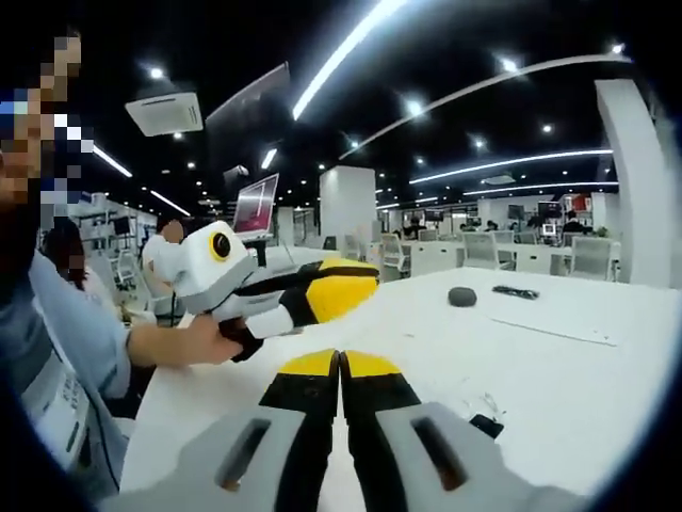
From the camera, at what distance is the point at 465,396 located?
18.0 centimetres

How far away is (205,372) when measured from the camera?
23.4 cm

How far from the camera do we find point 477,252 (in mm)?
2074

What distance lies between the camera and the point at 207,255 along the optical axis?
6.56 inches

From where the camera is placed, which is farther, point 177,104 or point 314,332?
point 177,104

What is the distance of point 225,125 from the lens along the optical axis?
32.79 inches

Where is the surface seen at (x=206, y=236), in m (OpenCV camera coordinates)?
(-0.114, -0.016, 0.169)

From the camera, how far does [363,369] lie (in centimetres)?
9.2

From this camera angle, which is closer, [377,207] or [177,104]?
[177,104]

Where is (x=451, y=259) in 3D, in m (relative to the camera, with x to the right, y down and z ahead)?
(1.335, 0.058, 2.476)

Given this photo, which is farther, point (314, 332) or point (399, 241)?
point (399, 241)

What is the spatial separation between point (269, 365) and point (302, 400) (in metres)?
0.245

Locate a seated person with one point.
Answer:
(64, 341)

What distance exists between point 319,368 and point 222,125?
45.23 inches

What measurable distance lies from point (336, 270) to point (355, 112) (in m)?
3.422

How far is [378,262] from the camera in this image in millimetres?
3694

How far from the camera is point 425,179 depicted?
4923 millimetres

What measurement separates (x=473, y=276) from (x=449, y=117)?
10.488 feet

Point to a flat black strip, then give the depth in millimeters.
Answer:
[517,290], 495 millimeters

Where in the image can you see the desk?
[597, 384]
